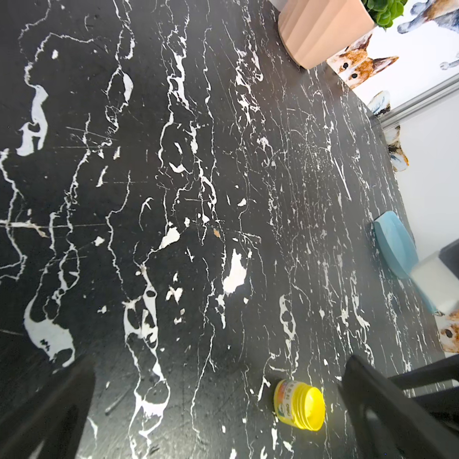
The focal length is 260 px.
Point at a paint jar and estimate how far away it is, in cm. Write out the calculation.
Location: (298, 399)
Endpoints: (273, 399), (325, 410)
Span in the image = sqrt((325 - 273)^2 + (410 - 399)^2) = 53 px
Physical span: about 4.3 cm
Distance = focal length * physical span / span in the image = 260 * 4.3 / 53 = 21.1 cm
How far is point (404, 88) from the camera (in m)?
0.703
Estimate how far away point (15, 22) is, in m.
0.177
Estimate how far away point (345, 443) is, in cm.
27.9
